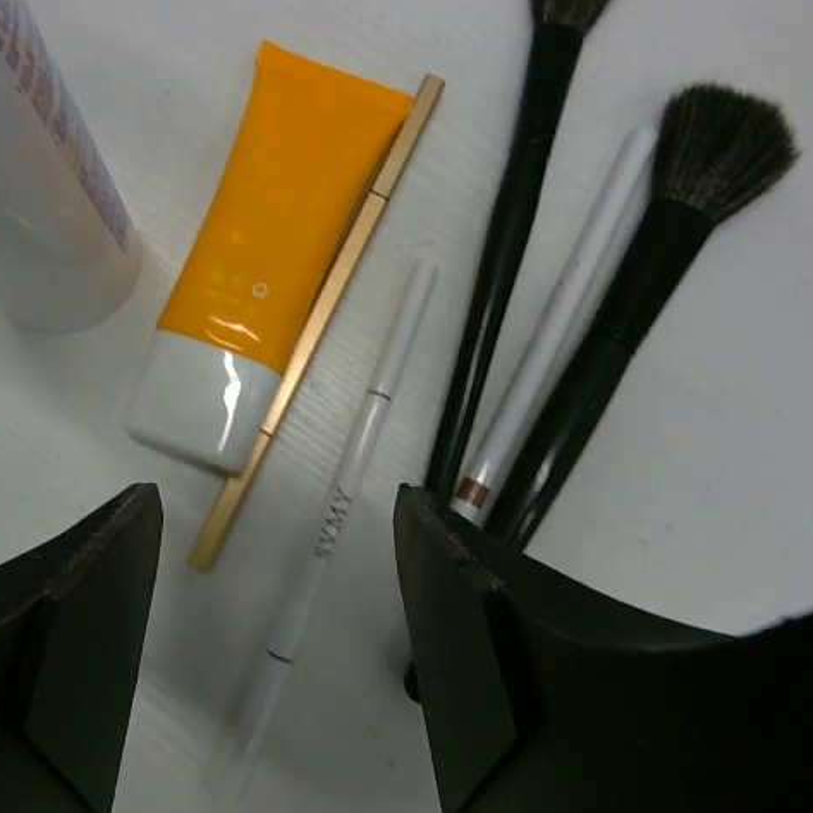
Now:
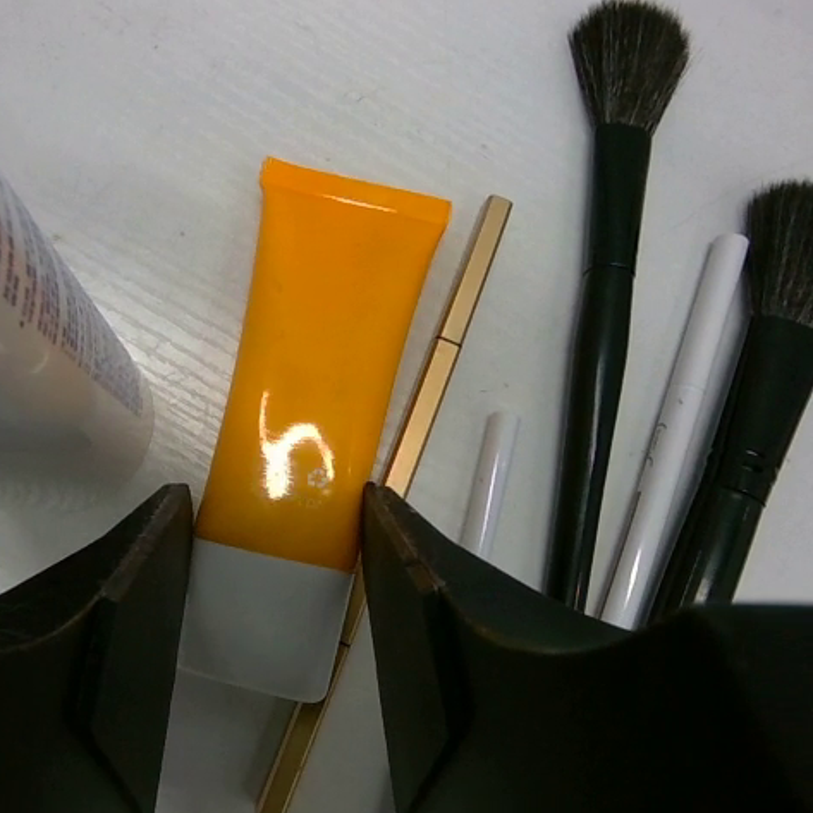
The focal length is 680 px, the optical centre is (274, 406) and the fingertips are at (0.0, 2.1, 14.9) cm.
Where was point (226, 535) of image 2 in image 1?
[181, 327]
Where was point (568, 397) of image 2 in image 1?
[481, 254]
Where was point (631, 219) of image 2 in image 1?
[555, 105]
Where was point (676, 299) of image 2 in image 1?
[588, 180]
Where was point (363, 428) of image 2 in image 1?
[305, 261]
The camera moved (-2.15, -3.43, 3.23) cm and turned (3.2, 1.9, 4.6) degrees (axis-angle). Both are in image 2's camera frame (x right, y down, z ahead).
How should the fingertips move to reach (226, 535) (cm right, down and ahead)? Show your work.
In image 1: (181, 327)
Lens distortion: small
Corrected for the turn = (181, 327) rotated by (-3.2, -1.9, -4.6) degrees = (154, 374)
Parallax in y = 374 − 535 = -161 px
Pixels from centre = 374 − 406 = -32 px
Depth = (focal length × move down − pixels from centre × move ahead) / parallax = (680 × (-3.43) − (-32) × 3.23) / (-161) = (-2332.4 − (-103.36)) / (-161) = -2229.04 / (-161) = 13.8 cm
Right of the camera = (x − centre x) × depth / focal length = (226 − 274) × 13.8 / 680 = -1.0 cm
Down from the camera = (y − centre y) × depth / focal length = (535 − 406) × 13.8 / 680 = 2.6 cm
From the fingertips = (right, down, depth) − fingertips = (-1.0, 2.6, 13.8) − (0.0, 2.1, 14.9) = (-1.0, 0.5, -1.1) cm
Would closing now pinch that exact spot? yes
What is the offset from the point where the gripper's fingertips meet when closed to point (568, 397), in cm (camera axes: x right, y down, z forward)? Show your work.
In image 1: (481, 254)
Lens distortion: small
Corrected for the turn = (481, 254) rotated by (-3.2, -1.9, -4.6) degrees = (443, 280)
Parallax in x = 443 − 568 = -125 px
Pixels from centre = 443 − 274 = 169 px
Depth = (focal length × move right − pixels from centre × move ahead) / parallax = (680 × (-2.15) − 169 × 3.23) / (-125) = (-1462 − 545.87) / (-125) = -2007.87 / (-125) = 16.1 cm
Right of the camera = (x − centre x) × depth / focal length = (568 − 274) × 16.1 / 680 = 7.0 cm
Down from the camera = (y − centre y) × depth / focal length = (397 − 406) × 16.1 / 680 = -0.2 cm
From the fingertips = (right, down, depth) − fingertips = (7.0, -0.2, 16.1) − (0.0, 2.1, 14.9) = (7.0, -2.3, 1.2) cm
Would closing now pinch that exact spot? no
